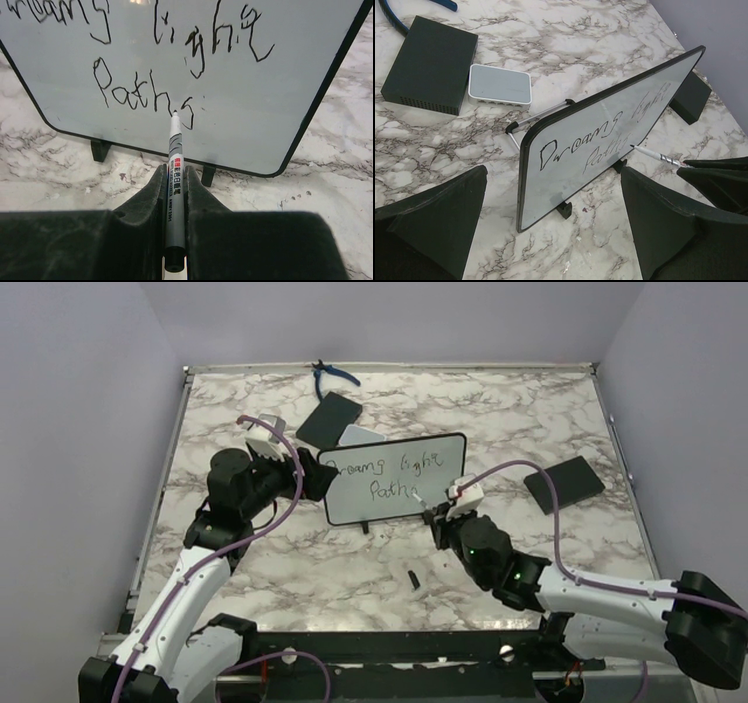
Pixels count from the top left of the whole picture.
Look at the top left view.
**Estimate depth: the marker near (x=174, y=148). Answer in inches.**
6.1

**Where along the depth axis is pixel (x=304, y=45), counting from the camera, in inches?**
5.9

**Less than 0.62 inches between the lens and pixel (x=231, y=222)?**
No

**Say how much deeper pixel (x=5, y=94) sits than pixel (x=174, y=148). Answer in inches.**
8.0

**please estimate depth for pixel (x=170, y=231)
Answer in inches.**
3.8

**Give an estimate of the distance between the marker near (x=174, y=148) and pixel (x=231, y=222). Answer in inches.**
4.9

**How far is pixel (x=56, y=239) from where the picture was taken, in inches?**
1.3

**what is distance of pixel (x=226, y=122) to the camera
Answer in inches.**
8.4

